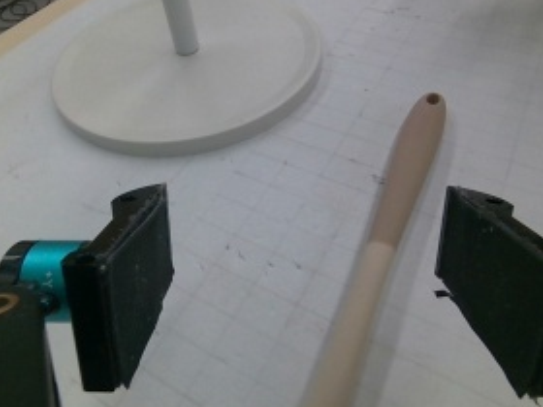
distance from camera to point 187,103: 28.3 centimeters
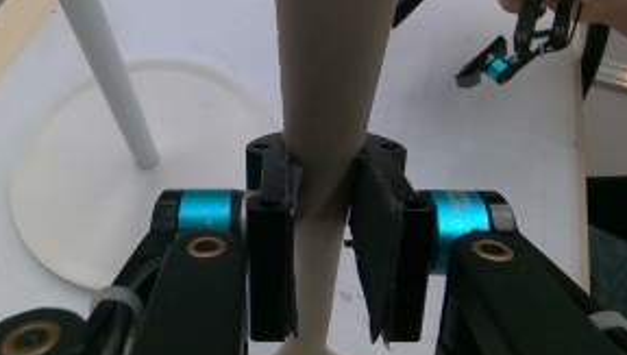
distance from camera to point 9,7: 46.3 centimeters
